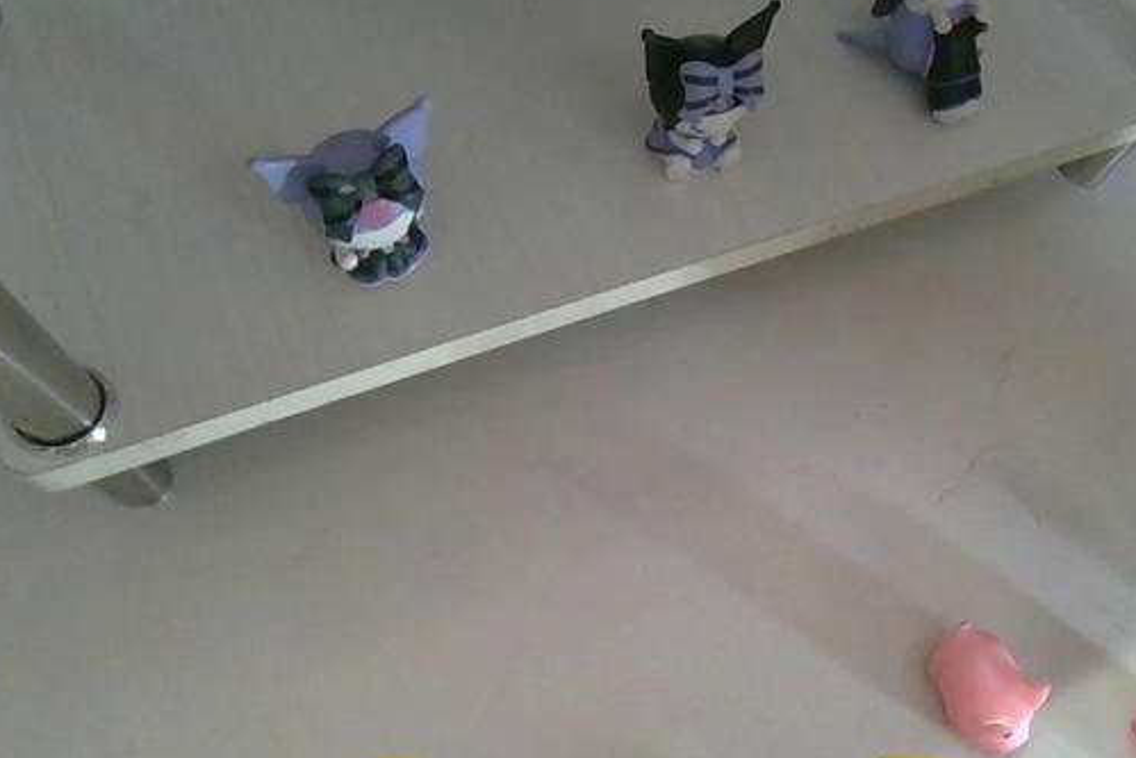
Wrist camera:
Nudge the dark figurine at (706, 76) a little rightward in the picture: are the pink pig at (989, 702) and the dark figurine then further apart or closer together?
closer together
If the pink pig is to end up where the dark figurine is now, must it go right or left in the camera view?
left
